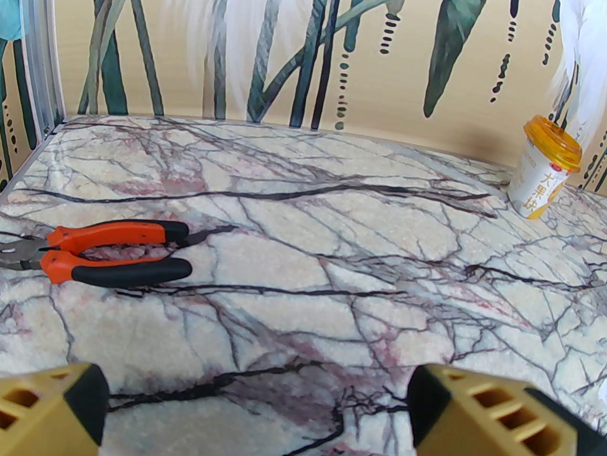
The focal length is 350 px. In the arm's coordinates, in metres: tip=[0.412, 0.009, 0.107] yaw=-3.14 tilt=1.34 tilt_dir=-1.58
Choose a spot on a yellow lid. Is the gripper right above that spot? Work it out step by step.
Yellow lid: at (550, 138)
Where the gripper would land: (231, 444)
Gap right in the image: about 0.336 m
Gap up in the image: about 0.209 m
Image right, in the arm's axes = (cos(yaw), sin(yaw)) = (cos(-3.14), sin(-3.14)) = (-1.000, -0.002)
Image up, in the arm's axes = (-sin(yaw), cos(yaw)) = (0.002, -1.000)
Move = gap right * image right + gap up * image up = 0.336 * (-1.000, -0.002) + 0.209 * (0.002, -1.000) = (-0.336, -0.210) m
Target = tip + move = (0.412, 0.009) + (-0.336, -0.210) = (0.076, -0.201) m
Length of the move = sqrt((-0.336)^2 + (-0.210)^2) = 0.396 m
Lined up (within 0.02 m)? 0.396 >= 0.02, so no
